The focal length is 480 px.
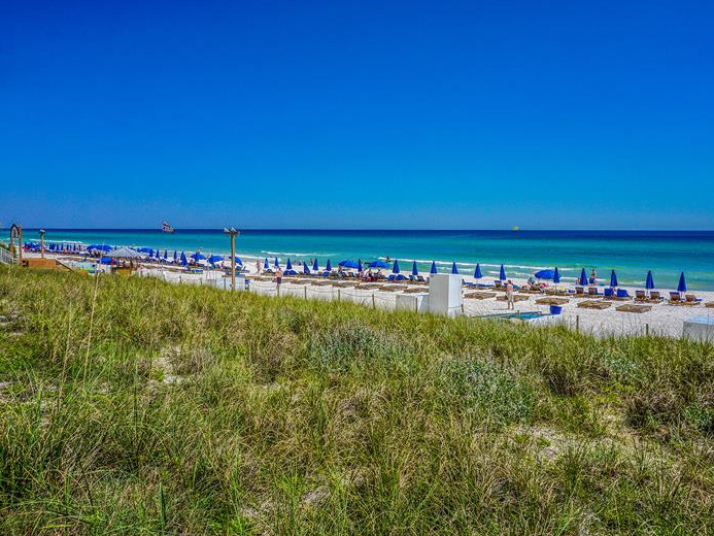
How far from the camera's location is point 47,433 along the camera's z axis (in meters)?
2.94

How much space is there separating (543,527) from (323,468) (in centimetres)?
149

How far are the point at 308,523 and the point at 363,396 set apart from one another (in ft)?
5.68

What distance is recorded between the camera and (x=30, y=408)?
326 centimetres

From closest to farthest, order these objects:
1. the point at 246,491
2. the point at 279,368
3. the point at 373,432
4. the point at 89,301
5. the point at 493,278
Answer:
1. the point at 246,491
2. the point at 373,432
3. the point at 279,368
4. the point at 89,301
5. the point at 493,278

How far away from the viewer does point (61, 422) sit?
3.05 m

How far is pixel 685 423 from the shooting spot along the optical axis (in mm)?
4085

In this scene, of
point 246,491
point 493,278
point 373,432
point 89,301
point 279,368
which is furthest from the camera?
point 493,278

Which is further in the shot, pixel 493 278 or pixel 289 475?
pixel 493 278

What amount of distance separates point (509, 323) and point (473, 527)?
581 centimetres

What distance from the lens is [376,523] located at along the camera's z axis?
8.72 ft

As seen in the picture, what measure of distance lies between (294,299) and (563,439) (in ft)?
22.6

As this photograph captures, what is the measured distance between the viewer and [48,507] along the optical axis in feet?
8.30

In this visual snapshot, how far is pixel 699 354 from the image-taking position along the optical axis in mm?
5286

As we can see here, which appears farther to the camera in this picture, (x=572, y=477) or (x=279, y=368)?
(x=279, y=368)

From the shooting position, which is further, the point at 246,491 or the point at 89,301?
the point at 89,301

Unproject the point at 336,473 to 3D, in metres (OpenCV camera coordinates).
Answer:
(-0.13, 1.35, 3.16)

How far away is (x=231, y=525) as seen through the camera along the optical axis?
8.75 feet

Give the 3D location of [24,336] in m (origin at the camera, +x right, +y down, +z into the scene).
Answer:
(-3.94, 0.82, 5.89)

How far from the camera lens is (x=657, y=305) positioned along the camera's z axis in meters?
19.5

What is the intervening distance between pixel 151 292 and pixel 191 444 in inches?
267

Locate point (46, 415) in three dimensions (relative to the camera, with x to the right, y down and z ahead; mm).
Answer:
(-2176, 1041, 3483)

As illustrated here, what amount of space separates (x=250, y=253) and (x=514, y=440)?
68.6 meters
